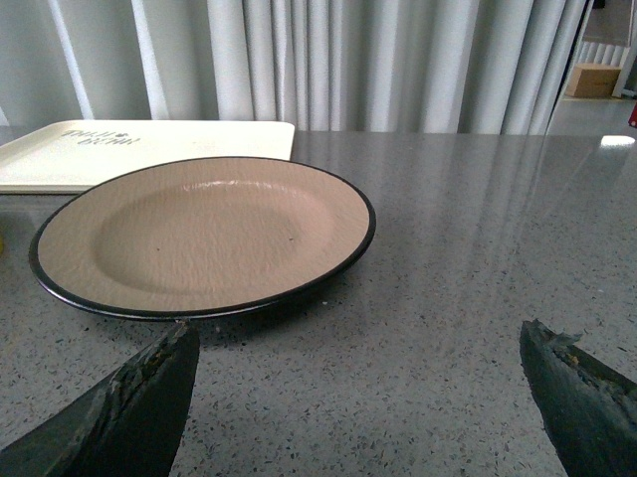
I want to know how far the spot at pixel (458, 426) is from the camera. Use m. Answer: The spot at pixel (458, 426) sits about 0.19 m away.
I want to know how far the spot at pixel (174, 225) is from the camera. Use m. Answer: The spot at pixel (174, 225) sits about 0.32 m away.
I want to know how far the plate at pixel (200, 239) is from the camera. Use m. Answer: The plate at pixel (200, 239) sits about 0.30 m away.
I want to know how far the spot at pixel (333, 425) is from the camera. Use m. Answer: The spot at pixel (333, 425) sits about 0.19 m away.
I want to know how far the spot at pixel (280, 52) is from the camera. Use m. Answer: The spot at pixel (280, 52) sits about 0.60 m away.
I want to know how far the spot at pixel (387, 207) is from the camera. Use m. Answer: The spot at pixel (387, 207) sits about 0.41 m away.
